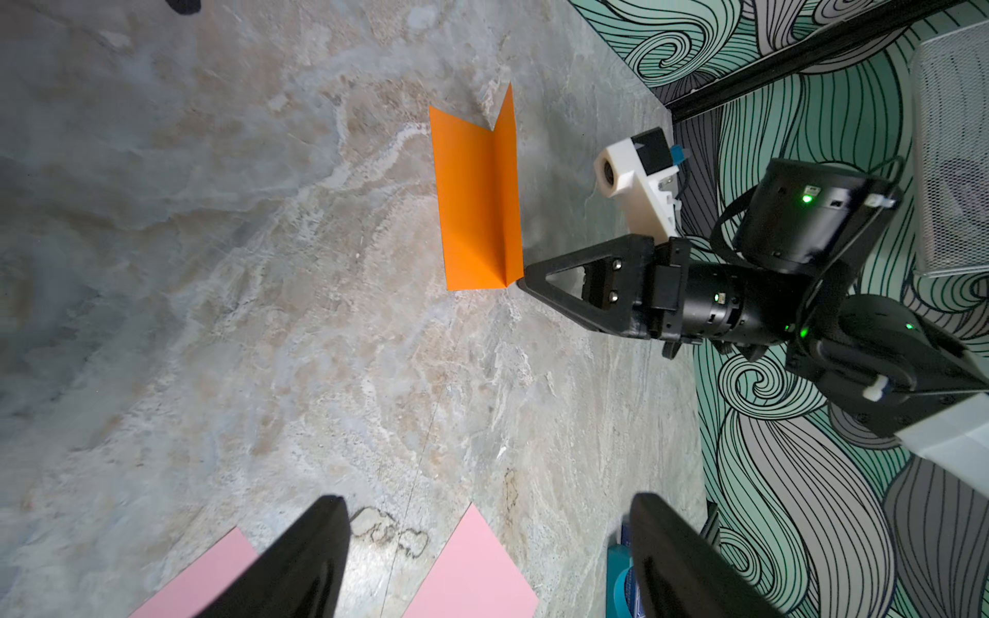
What's the hand-relative offset to the orange paper seen at (475,155)?
Answer: 10 millimeters to the left, 70 millimeters up, 228 millimeters forward
I need the offset from my fingertips to the pink paper seen at (475,584) along my own left/right, up/down and forward/back axes.
Answer: 9 millimeters to the left, 175 millimeters down, 72 millimeters forward
